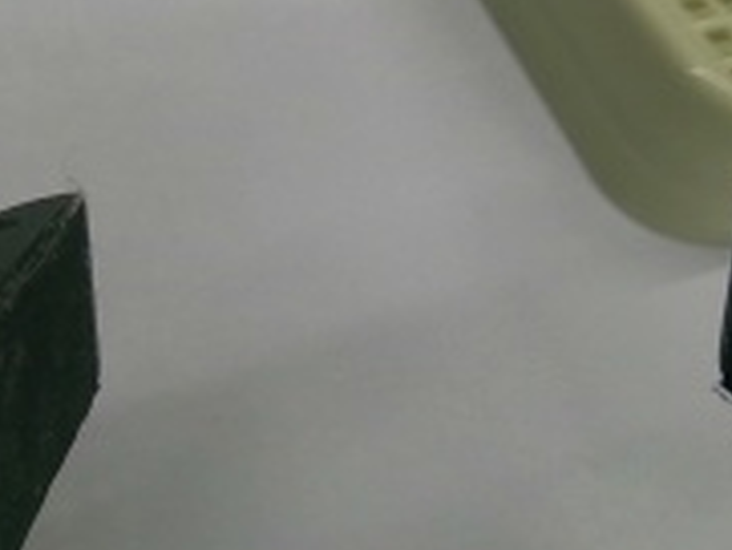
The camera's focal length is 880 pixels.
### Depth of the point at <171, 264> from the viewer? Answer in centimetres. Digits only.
14.2

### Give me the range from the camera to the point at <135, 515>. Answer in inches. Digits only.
4.8

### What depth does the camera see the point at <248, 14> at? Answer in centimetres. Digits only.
17.2

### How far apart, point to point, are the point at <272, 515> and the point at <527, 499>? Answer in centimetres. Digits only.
3.8

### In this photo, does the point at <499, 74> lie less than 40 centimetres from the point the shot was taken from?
yes

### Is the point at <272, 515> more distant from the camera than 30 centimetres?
no

